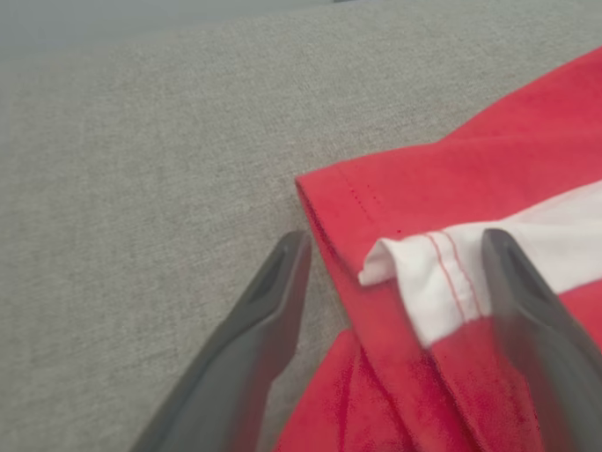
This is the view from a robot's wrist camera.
- Could you work out the distance between the spot at 393,360 and the spot at 539,196 (centimeters)? No need to be exact.
- roughly 6 cm
- Estimate depth: the spot at 180,114. Measure in centimeters. No need to be exact.
- roughly 19 cm
- Identify whichever of the spot at 122,169 and the spot at 249,33 lies farther from the camera.
- the spot at 249,33
- Is it the spot at 171,77 or the spot at 393,360 that's closer to the camera?
- the spot at 393,360
